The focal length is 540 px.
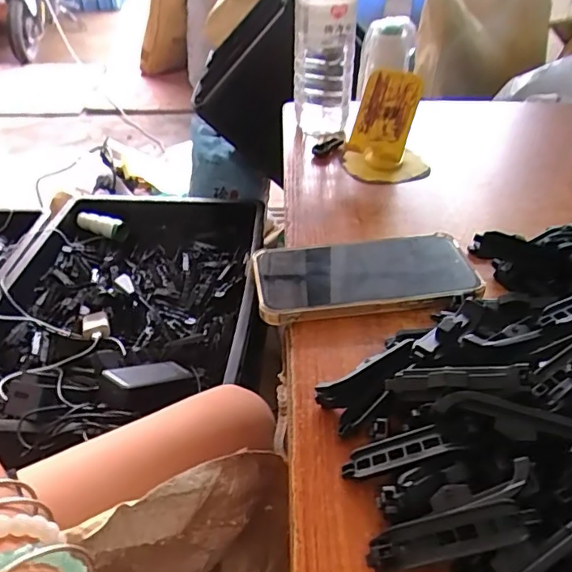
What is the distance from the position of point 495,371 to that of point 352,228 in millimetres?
242

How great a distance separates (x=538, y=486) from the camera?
0.816 ft

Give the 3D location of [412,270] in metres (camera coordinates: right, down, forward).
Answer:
(0.104, -0.013, 0.441)

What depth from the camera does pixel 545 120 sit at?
2.447ft

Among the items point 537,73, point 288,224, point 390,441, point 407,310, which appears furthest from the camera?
point 537,73

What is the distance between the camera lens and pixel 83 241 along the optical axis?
42.53 inches

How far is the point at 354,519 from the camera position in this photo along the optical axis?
0.887 feet

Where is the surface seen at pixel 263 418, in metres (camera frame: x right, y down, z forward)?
(-0.020, 0.118, 0.478)

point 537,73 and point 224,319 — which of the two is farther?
point 537,73

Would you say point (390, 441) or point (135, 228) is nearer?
point (390, 441)

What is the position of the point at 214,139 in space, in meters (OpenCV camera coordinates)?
(-0.155, -0.317, 1.162)

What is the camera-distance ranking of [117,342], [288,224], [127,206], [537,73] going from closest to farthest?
[288,224] → [117,342] → [127,206] → [537,73]

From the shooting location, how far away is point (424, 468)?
0.874 ft

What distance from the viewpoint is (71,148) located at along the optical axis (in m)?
2.11

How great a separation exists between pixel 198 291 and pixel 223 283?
0.150 feet

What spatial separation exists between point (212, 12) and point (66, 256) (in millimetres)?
1390

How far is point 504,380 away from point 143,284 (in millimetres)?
825

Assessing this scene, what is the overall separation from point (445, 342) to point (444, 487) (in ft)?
0.31

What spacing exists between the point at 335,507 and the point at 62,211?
987 millimetres

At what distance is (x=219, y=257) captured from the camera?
3.403 feet

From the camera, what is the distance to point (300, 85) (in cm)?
64.4

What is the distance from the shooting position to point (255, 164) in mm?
1087

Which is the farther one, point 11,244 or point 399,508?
point 11,244
